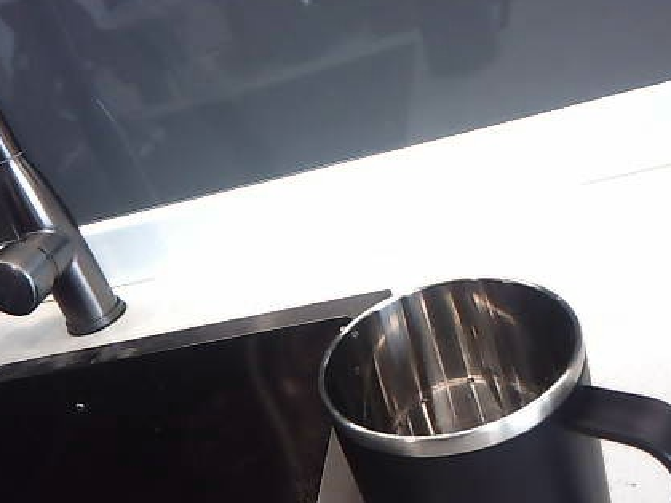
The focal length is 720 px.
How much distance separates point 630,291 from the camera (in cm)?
41.2

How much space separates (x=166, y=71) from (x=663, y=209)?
0.374 meters

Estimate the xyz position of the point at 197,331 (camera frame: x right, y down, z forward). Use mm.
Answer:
(-94, 55, 496)

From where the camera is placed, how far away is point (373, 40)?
54.1 centimetres

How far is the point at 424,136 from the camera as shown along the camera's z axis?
0.568 m

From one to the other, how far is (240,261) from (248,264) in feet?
0.036

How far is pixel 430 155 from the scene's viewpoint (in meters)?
0.554

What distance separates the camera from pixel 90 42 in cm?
56.7

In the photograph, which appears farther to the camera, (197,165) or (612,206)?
(197,165)

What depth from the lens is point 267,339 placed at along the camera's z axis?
480mm

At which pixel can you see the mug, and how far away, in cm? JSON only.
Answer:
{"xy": [481, 468], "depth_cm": 19.6}

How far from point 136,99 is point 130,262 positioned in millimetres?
137

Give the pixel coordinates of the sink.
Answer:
(77, 459)

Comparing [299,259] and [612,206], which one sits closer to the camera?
[612,206]

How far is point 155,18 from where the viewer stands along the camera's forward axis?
553 mm

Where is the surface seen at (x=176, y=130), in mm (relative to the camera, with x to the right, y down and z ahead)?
(-127, -96, 592)

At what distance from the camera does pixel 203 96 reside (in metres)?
0.576

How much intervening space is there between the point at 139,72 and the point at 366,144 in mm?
182
